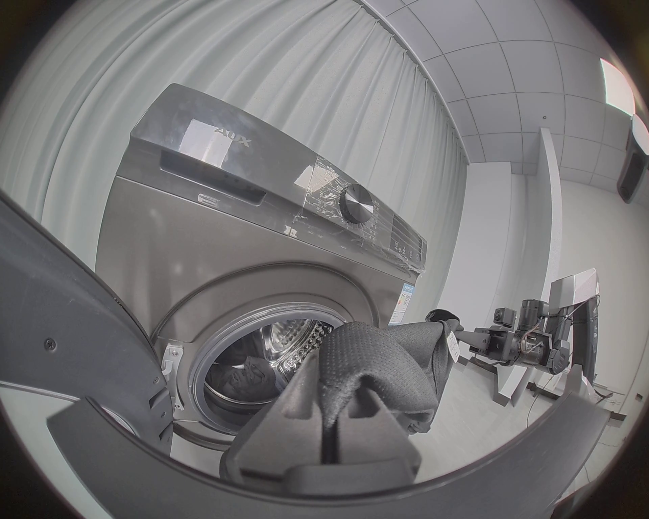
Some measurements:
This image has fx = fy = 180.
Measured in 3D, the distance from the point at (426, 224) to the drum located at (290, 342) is 62 inches.
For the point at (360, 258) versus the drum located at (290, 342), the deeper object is the drum located at (290, 342).
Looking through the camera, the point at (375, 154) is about 39 inches away.
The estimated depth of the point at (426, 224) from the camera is 61 inches.
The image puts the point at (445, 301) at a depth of 84 inches.
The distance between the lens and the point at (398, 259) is 14 inches.
